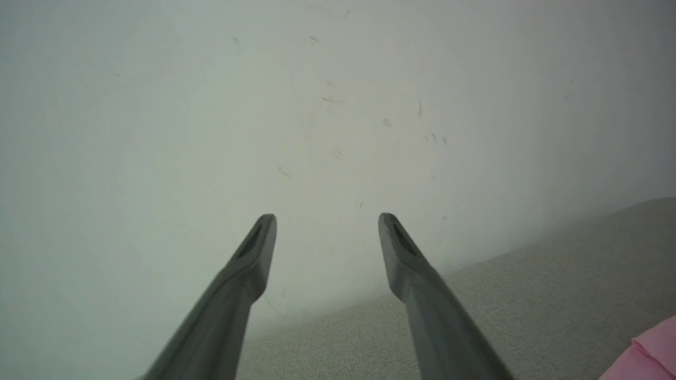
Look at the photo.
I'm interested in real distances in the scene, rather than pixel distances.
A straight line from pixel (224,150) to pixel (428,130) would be 36 cm long.
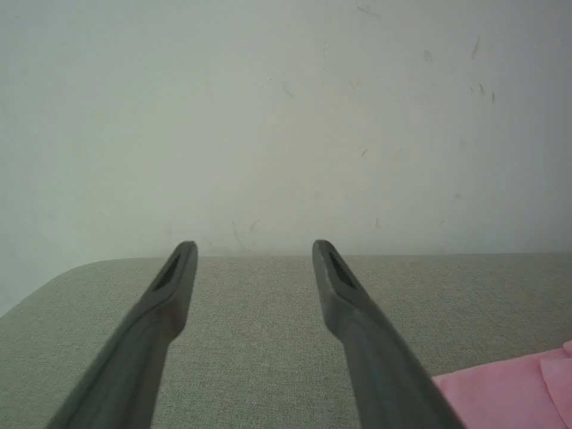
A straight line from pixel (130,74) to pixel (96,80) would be 6 cm long.
